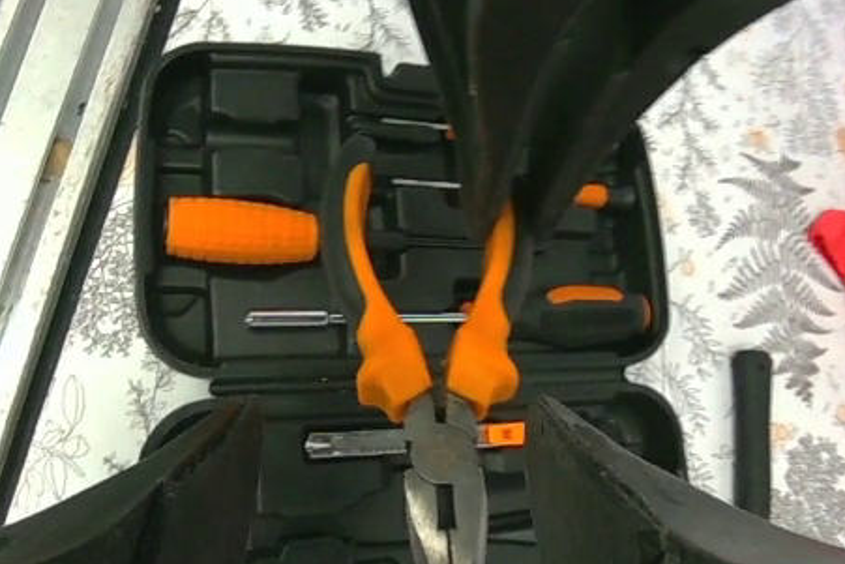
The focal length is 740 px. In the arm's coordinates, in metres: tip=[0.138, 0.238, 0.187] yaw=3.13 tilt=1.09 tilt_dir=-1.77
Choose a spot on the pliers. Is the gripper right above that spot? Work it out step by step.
Pliers: pixel (444, 482)
Spot straight below the gripper: (252, 440)
Offset right in the image ≈ 0.019 m
Offset up in the image ≈ -0.015 m
Image right, in the arm's axes = (cos(yaw), sin(yaw)) = (cos(3.13), sin(3.13)) = (-1.000, 0.012)
Image up, in the arm's axes = (-sin(yaw), cos(yaw)) = (-0.012, -1.000)
Move = offset right × image right + offset up × image up = 0.019 × (-1.000, 0.012) + (-0.015) × (-0.012, -1.000) = (-0.019, 0.015) m
Target = tip + move = (0.138, 0.238) + (-0.019, 0.015) = (0.119, 0.253) m
Length of the move = √((-0.019)² + 0.015²) = 0.024 m
Lined up (within 0.02 m)? 0.024 ≥ 0.02, so no
